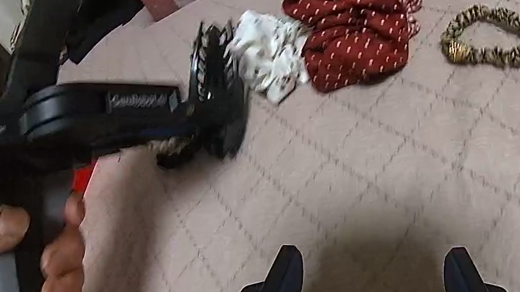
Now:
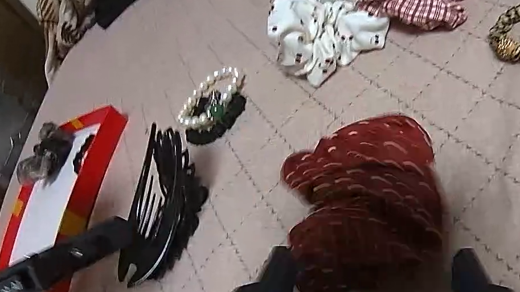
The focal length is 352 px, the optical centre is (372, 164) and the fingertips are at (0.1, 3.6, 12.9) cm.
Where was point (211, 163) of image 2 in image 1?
[181, 185]
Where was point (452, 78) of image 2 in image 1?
[406, 85]
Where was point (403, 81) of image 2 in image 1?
[360, 92]
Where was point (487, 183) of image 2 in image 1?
[445, 179]
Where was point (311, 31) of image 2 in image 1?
[272, 47]
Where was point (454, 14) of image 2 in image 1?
[408, 26]
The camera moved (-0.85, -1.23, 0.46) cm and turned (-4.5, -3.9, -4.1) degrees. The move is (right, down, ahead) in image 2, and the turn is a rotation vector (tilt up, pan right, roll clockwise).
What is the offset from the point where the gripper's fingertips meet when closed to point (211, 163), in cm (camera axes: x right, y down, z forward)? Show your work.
In image 1: (181, 185)
Lens distortion: noticeable, but triangulation still works here
Corrected for the turn = (181, 185) rotated by (4.5, 3.9, 4.1) degrees = (211, 145)
Shift in y = 145 - 163 = -18 px
Pixels from centre = 145 - 164 = -19 px
Depth = (focal length * move down - pixels from centre * move ahead) / shift = (352 * (-1.23) - (-19) * 0.46) / (-18) = (-432.96 - (-8.74)) / (-18) = -424.22 / (-18) = 23.6 cm
Right of the camera ≈ -11.7 cm
Down from the camera ≈ 0.0 cm
From the fingertips = (right, down, depth) - fingertips = (-11.7, 0.0, 23.6) - (0.1, 3.6, 12.9) = (-11.8, -3.6, 10.7) cm
Between the fingers? no
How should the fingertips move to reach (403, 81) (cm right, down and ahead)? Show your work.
In image 1: (360, 92)
Lens distortion: small
Corrected for the turn = (360, 92) rotated by (4.5, 3.9, 4.1) degrees = (390, 63)
Shift in y = 63 - 81 = -18 px
Pixels from centre = 63 - 164 = -101 px
Depth = (focal length * move down - pixels from centre * move ahead) / shift = (352 * (-1.23) - (-101) * 0.46) / (-18) = (-432.96 - (-46.46)) / (-18) = -386.5 / (-18) = 21.5 cm
Right of the camera ≈ 1.9 cm
Down from the camera ≈ -5.2 cm
From the fingertips = (right, down, depth) - fingertips = (1.9, -5.2, 21.5) - (0.1, 3.6, 12.9) = (1.8, -8.8, 8.6) cm
Between the fingers? no
